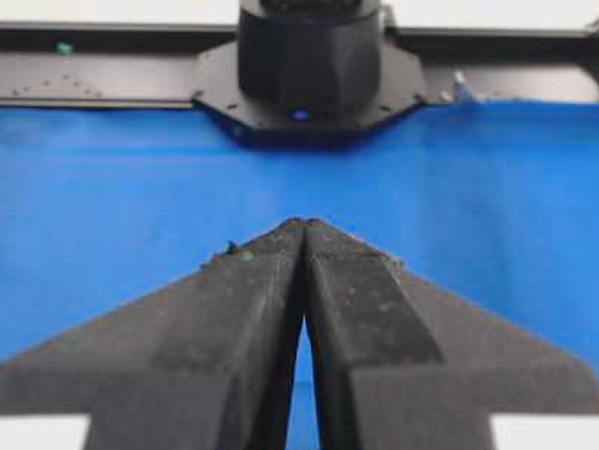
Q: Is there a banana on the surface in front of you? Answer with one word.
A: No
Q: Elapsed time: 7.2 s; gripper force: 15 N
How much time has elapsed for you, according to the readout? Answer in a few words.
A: 7.2 s
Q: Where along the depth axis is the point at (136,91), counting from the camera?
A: 0.850 m.
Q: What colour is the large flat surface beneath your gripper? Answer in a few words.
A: bright blue
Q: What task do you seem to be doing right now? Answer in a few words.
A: no clear task, gripper empty
